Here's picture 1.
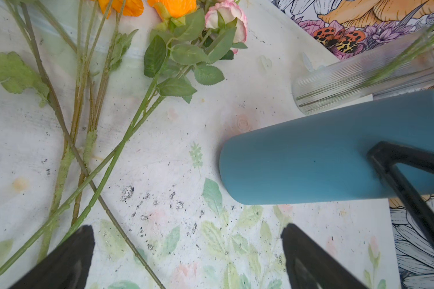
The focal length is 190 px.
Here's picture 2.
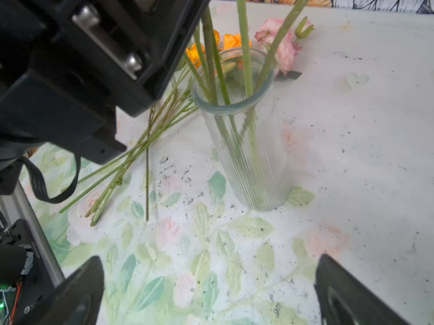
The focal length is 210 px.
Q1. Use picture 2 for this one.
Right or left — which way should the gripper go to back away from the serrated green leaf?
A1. right

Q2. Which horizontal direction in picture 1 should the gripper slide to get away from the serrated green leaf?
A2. right

